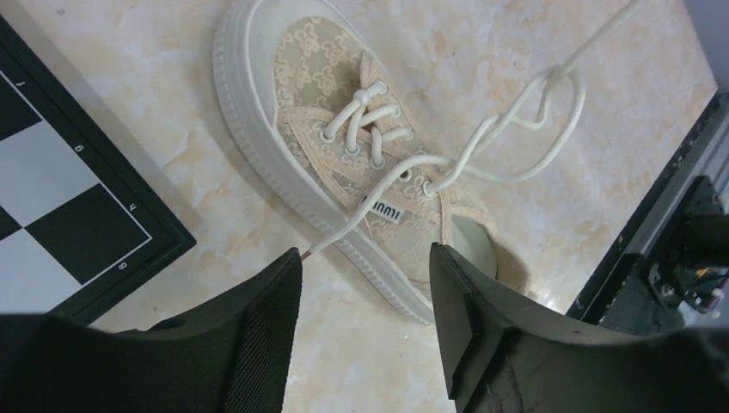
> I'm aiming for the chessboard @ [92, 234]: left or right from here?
left
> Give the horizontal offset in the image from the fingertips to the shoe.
left: 21mm
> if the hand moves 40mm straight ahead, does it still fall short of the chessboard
no
